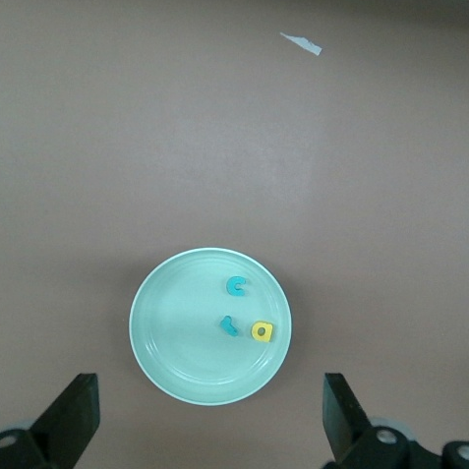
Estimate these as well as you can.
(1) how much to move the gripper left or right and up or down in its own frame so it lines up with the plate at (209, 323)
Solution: Aligning the claw with the plate at (209, 323) in gripper coordinates takes 2.4 cm left and 7.6 cm down.
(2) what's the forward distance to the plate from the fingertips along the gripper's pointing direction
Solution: Measured along the approach axis, the fingertips are short of the plate by 31.7 cm.
